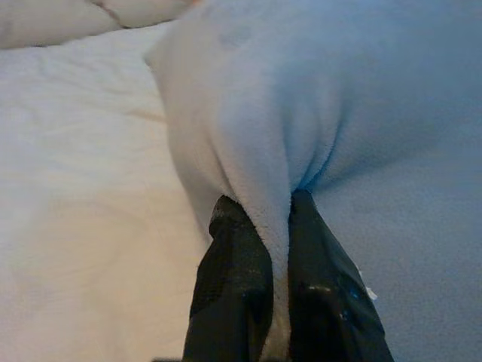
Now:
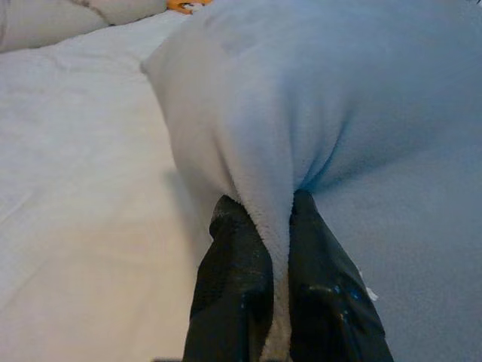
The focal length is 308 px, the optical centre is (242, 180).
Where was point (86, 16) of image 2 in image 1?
[98, 17]
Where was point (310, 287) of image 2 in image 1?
on the gripper
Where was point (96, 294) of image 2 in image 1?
out of view
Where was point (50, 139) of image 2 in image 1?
out of view
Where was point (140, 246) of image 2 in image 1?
out of view
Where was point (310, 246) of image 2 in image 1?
on the gripper
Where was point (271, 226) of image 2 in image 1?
moved
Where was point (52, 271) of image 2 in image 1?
out of view
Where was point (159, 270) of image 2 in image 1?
out of view
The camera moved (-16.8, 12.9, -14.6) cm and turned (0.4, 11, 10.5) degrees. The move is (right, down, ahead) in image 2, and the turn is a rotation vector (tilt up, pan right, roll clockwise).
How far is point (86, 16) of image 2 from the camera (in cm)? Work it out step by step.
In image 1: (98, 17)
Lens distortion: small
Without the rotation = (98, 17) rotated by (-0.4, -11, -10.5) degrees = (-14, 37)
Shift in x = -14 − 86 = -100 px
Pixels from centre = -14 − 242 = -256 px
Depth = (focal length × move right − pixels from centre × move ahead) ÷ shift = (308 × (-16.8) − (-256) × (-14.6)) ÷ (-100) = (-5174.4 − 3737.6) ÷ (-100) = -8912 ÷ (-100) = 89.1 cm
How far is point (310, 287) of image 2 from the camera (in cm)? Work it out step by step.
In image 1: it moves with the camera, so can't triangulate
Depth ≈ 5.8 cm
